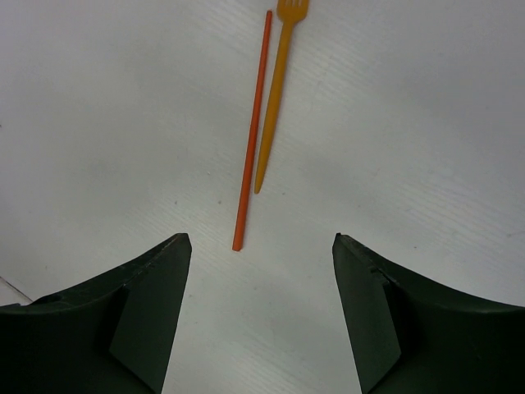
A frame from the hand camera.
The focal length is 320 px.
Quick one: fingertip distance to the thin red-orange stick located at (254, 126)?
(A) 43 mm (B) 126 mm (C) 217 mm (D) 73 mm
B
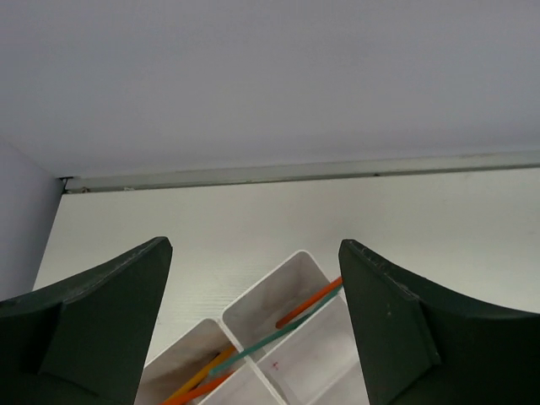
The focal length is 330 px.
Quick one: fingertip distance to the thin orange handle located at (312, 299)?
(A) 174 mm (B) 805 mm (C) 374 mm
A
